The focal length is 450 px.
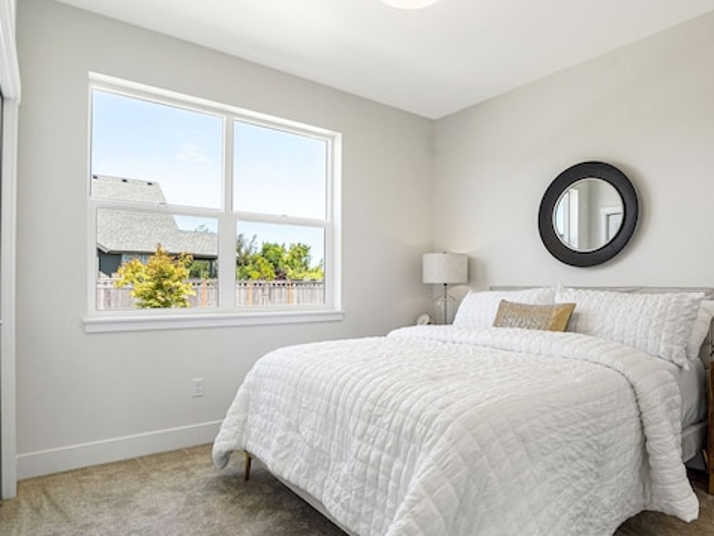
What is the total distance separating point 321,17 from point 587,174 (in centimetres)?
202

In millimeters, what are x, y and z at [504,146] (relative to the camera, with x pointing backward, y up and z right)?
(-3734, 1007, 1237)

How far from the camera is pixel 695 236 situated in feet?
8.49

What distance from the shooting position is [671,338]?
2097mm

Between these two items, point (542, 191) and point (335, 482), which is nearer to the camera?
point (335, 482)

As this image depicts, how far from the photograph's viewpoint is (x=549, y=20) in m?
2.69

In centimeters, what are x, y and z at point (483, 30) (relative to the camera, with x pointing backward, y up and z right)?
(-284, 147, 80)

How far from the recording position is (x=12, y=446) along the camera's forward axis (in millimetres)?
2372

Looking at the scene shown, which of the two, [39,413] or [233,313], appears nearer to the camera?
[39,413]

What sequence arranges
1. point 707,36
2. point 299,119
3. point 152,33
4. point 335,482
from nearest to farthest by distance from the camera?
point 335,482 → point 707,36 → point 152,33 → point 299,119

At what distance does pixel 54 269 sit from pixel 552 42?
3.33m

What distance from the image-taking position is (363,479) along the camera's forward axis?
1.50 meters

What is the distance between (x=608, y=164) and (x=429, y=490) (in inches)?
107

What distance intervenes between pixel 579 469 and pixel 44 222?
2902mm

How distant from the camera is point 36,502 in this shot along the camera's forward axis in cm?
227

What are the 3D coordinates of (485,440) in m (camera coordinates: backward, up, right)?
(-1.23, -0.49, 0.36)

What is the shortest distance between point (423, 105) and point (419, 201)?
85cm

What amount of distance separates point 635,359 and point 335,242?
2480mm

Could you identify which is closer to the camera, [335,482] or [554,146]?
[335,482]

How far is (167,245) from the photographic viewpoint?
3126 millimetres

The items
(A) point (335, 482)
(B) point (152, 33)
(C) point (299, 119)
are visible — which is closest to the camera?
(A) point (335, 482)

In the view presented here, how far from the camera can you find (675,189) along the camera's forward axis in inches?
106

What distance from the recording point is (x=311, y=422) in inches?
72.4
